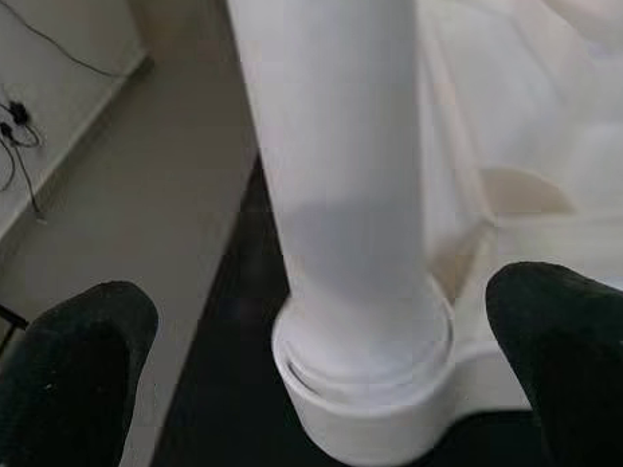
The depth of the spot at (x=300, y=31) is 117 millimetres.
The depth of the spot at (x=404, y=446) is 192 millimetres.
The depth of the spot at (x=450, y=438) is 197 millimetres.
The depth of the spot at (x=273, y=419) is 215 millimetres.
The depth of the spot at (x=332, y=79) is 123 millimetres.
